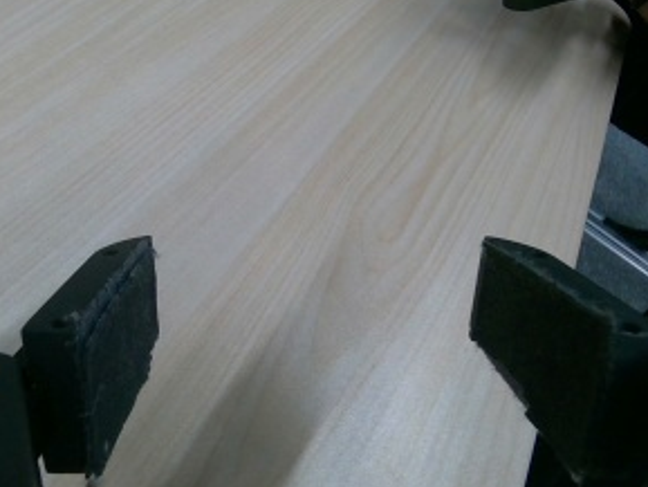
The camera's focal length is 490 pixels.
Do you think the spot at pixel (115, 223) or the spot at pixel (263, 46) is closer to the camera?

spot at pixel (115, 223)

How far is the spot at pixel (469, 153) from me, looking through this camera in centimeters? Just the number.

21.7

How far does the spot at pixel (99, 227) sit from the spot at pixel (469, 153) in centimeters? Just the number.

15.5

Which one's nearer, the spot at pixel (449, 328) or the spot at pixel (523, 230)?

spot at pixel (449, 328)

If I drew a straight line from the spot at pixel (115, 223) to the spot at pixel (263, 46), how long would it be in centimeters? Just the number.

10.6

